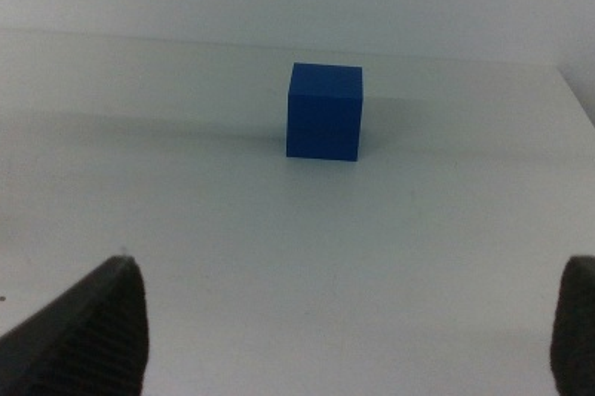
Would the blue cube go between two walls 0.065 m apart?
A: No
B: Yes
B

